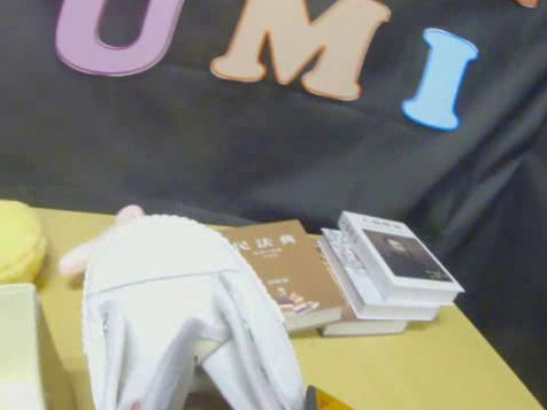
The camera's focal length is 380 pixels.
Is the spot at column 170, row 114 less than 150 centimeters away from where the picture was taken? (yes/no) Yes
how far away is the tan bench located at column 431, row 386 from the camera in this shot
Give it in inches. 19.3 inches
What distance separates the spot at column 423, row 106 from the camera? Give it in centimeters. 89.5 centimeters
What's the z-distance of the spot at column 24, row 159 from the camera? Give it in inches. 31.2 inches
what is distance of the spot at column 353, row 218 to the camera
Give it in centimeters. 79.5 centimeters
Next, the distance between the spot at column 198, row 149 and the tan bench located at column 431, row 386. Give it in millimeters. 754 millimeters
